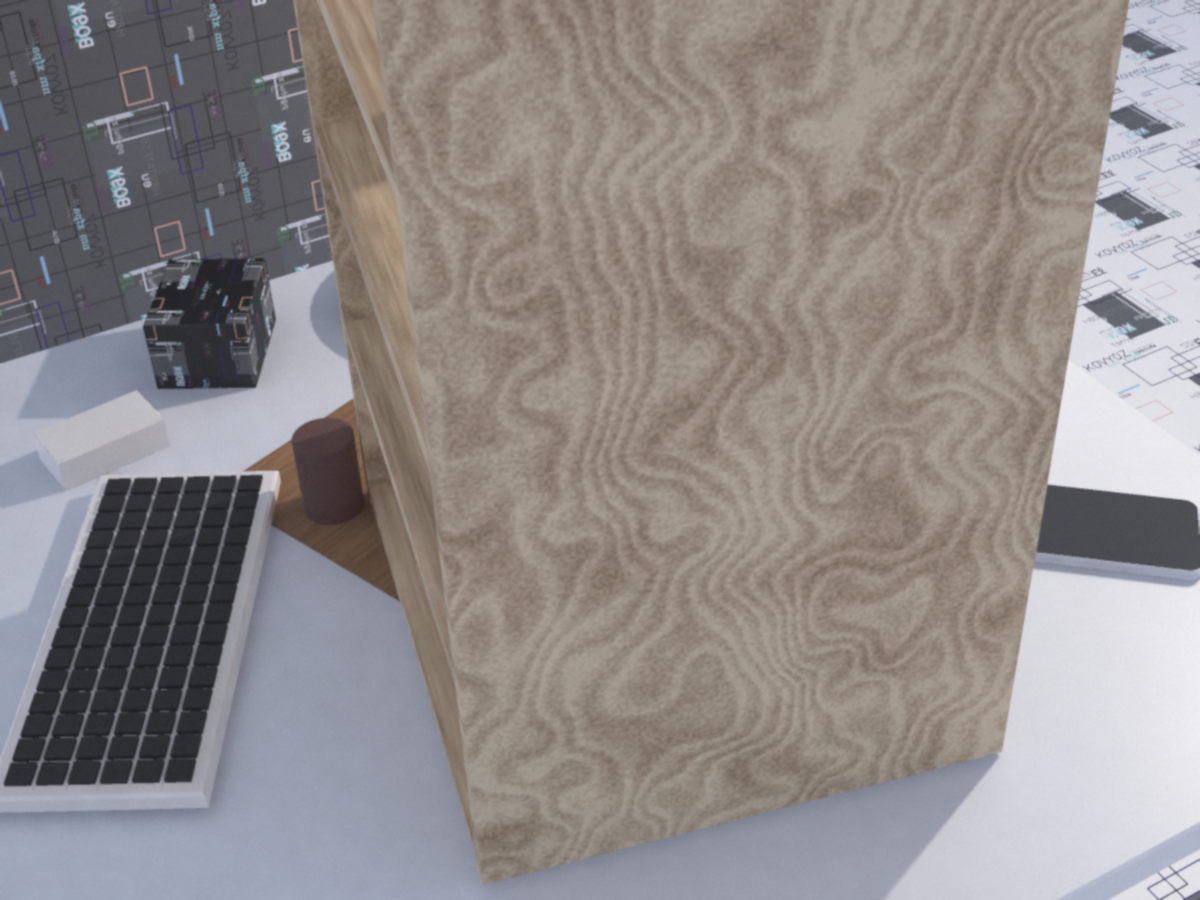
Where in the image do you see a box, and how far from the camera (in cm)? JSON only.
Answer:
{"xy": [210, 323], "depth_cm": 131.2}

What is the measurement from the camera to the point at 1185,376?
2739 millimetres

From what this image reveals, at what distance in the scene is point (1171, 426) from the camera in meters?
2.64

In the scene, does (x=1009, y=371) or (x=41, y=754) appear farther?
(x=41, y=754)

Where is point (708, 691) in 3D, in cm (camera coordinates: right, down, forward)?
(5.8, 13.0, 92.5)

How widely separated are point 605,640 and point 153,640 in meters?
0.37

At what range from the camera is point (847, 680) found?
3.123ft

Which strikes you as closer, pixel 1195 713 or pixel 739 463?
pixel 739 463

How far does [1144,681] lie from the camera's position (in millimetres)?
1076

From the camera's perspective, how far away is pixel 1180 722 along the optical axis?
41.31 inches

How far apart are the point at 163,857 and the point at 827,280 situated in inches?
20.39

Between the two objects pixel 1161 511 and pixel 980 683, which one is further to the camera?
pixel 1161 511

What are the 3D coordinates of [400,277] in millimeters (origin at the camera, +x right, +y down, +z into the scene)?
(-105, -91, 909)

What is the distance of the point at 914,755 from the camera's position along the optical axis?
3.314 feet

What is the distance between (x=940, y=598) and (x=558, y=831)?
24.7 centimetres

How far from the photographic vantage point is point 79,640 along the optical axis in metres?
1.11

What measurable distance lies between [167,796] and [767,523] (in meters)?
0.40

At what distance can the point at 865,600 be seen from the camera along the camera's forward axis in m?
0.92

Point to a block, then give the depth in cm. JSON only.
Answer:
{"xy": [101, 439], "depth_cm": 126.1}
